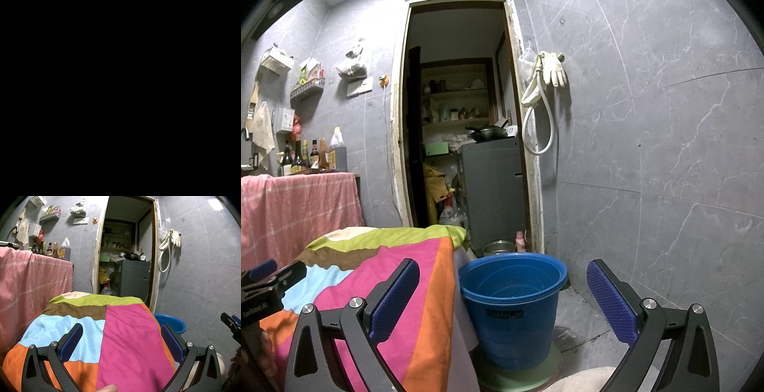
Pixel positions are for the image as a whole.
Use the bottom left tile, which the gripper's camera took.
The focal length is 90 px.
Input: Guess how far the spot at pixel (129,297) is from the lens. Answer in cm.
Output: about 51.6 centimeters
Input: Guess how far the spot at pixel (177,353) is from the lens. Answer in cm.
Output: about 6.1 centimeters
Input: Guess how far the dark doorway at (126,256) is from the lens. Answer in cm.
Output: about 151.0 centimeters
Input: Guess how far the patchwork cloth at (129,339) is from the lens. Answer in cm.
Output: about 21.8 centimeters
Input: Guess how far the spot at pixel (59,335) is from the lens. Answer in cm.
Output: about 18.7 centimeters
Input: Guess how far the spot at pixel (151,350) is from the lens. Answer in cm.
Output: about 18.7 centimeters
